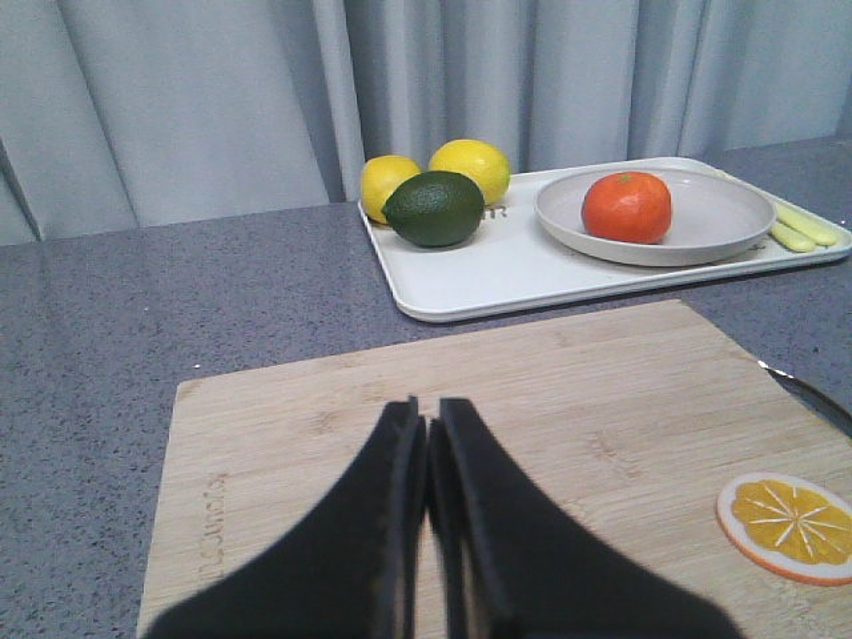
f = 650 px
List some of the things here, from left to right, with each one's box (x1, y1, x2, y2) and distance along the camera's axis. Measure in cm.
- wooden cutting board: [138, 301, 852, 639], 33.7 cm
- white tray: [361, 157, 852, 322], 53.4 cm
- yellow lemon: [361, 154, 421, 224], 58.9 cm
- yellow lemon: [429, 138, 511, 205], 61.0 cm
- light gray plate: [535, 169, 776, 266], 60.0 cm
- red tomato: [582, 172, 672, 244], 51.6 cm
- orange slice: [716, 473, 852, 586], 27.0 cm
- black knife: [757, 359, 852, 438], 36.7 cm
- pale green vegetable stick: [769, 222, 816, 253], 54.1 cm
- pale green vegetable stick: [775, 202, 839, 246], 54.3 cm

